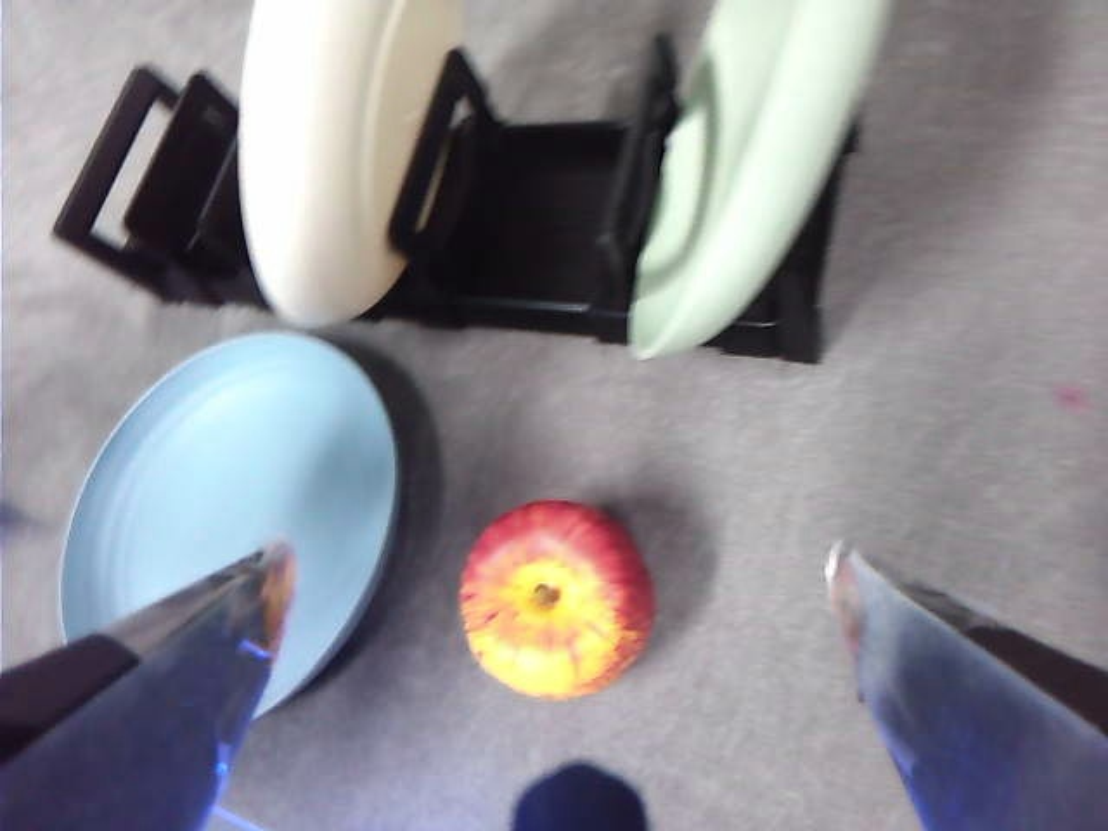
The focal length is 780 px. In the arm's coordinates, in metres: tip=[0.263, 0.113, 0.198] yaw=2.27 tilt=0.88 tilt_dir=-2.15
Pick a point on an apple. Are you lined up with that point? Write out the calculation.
Apple: pixel (556, 598)
Spot straight below the gripper: (726, 693)
Gap right in the image ≈ -0.048 m
Gap up in the image ≈ 0.026 m
Image right, in the arm's axes = (cos(yaw), sin(yaw)) = (cos(2.27), sin(2.27)) = (-0.644, 0.765)
Image up, in the arm's axes = (-sin(yaw), cos(yaw)) = (-0.765, -0.644)
Move = gap right × image right + gap up × image up = -0.048 × (-0.644, 0.765) + 0.026 × (-0.765, -0.644) = (0.011, -0.053) m
Goal = tip + move = (0.263, 0.113) + (0.011, -0.053) = (0.274, 0.060) m
Distance to move = √(0.011² + (-0.053)²) = 0.054 m
Lined up (within 0.02 m)? 0.054 ≥ 0.02, so no
